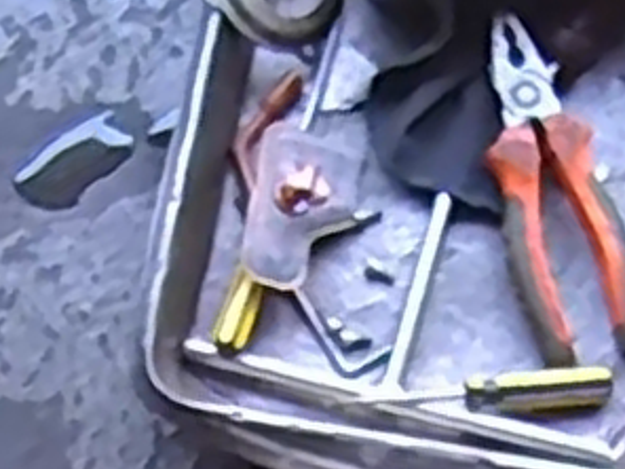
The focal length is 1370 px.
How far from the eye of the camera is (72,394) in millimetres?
629

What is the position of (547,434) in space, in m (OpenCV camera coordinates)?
(0.105, 0.089, 0.608)

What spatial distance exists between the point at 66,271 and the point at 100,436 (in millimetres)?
82

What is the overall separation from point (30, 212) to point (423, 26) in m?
0.211

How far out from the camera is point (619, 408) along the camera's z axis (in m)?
0.620

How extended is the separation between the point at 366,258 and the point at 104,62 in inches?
6.62

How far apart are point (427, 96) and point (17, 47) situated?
0.687ft

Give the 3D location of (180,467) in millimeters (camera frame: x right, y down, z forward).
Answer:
(-60, 106, 619)

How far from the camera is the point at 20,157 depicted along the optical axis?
2.199 feet

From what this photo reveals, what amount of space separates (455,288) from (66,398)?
187mm

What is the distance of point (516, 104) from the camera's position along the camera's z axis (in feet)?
2.134

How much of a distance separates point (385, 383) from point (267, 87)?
0.535 feet

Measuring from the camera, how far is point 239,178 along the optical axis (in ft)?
2.168

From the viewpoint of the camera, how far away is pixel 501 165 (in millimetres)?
644

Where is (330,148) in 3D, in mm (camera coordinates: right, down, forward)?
(9, -41, 662)

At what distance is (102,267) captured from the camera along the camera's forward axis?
2.133 feet

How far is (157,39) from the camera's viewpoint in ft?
2.271

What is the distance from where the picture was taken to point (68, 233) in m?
0.656
